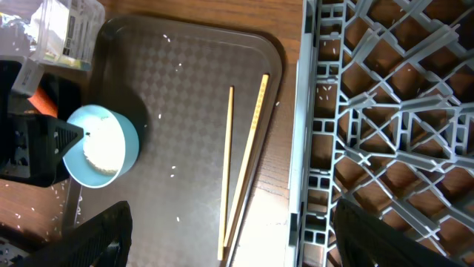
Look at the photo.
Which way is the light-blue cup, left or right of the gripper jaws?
Left.
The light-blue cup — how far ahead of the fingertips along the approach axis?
0.232 m.
